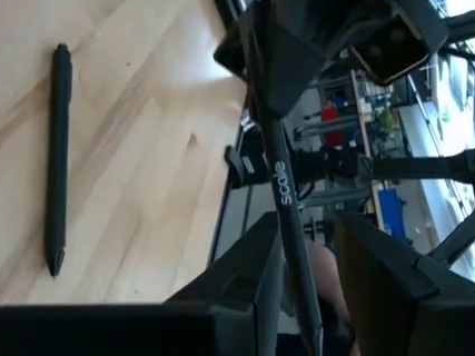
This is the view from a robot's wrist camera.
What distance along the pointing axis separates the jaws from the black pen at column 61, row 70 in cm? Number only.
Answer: 12.8
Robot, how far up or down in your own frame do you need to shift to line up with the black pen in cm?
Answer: up 3.2
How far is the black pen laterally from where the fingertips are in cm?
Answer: left 13.9
